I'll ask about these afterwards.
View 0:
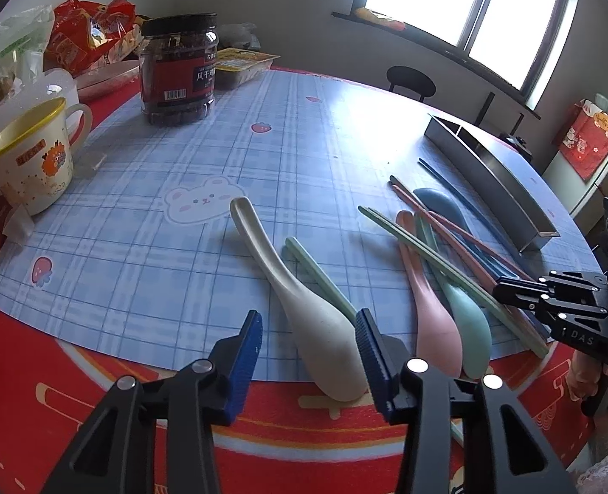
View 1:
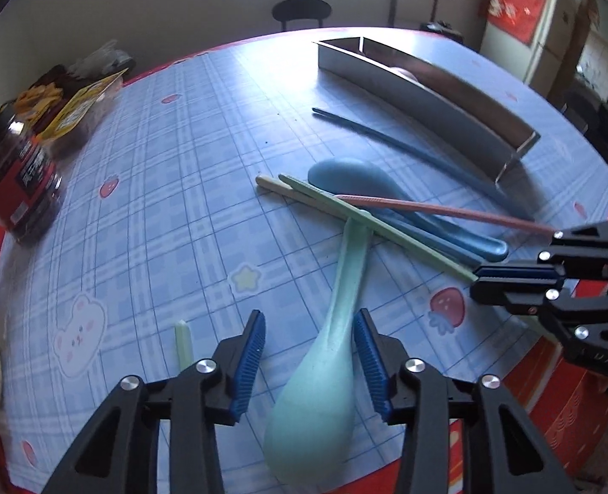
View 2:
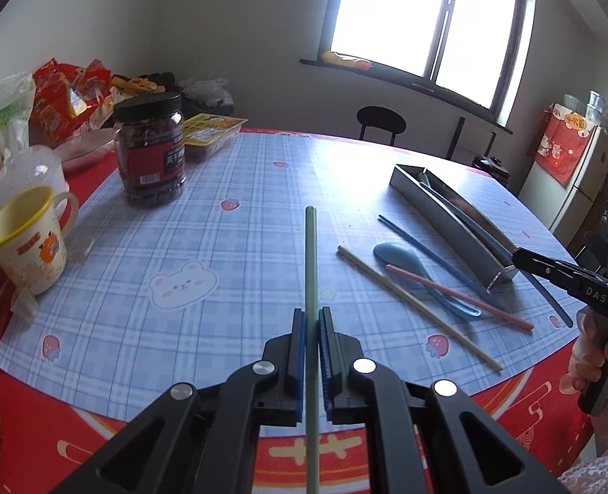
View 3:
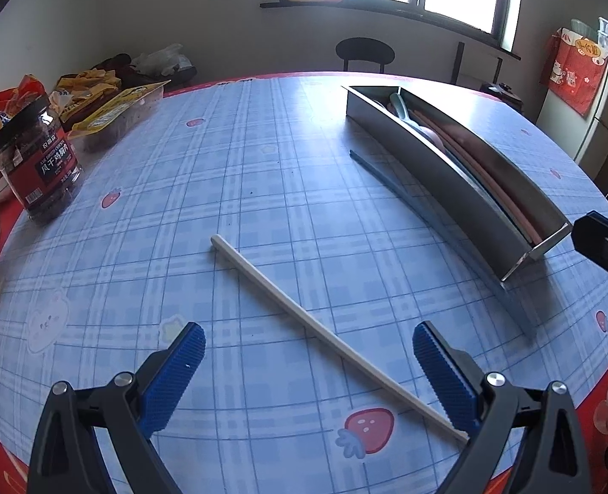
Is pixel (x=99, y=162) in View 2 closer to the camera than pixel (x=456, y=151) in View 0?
No

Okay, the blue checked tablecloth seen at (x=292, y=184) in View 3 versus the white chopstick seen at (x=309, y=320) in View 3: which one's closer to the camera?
white chopstick

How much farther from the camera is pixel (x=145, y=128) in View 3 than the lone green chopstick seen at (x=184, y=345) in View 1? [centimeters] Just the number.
19.7

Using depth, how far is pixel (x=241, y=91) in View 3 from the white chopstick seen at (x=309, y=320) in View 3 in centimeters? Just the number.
40.8

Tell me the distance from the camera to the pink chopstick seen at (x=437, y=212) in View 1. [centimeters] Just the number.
15.2

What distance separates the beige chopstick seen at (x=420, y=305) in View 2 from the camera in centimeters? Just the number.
24.0

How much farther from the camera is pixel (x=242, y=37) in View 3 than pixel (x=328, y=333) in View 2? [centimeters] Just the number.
75.7

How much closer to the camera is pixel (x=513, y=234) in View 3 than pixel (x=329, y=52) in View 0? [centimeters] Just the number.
88.2

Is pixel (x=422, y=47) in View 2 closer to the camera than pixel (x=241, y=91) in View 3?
No

